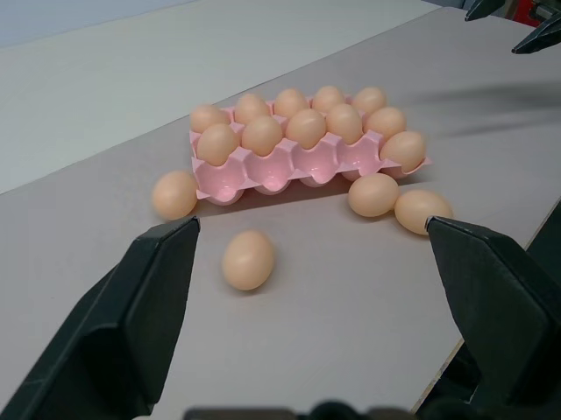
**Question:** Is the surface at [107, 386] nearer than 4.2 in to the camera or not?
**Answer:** Yes

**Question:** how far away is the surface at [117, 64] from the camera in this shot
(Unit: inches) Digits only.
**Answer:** 21.1

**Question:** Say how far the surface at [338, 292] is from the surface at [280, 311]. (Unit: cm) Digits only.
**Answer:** 4.8

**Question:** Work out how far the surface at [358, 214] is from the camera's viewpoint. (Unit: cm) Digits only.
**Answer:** 31.8

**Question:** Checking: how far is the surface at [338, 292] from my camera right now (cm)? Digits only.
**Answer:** 26.2

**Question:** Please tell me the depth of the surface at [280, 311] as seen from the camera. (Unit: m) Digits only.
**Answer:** 0.250

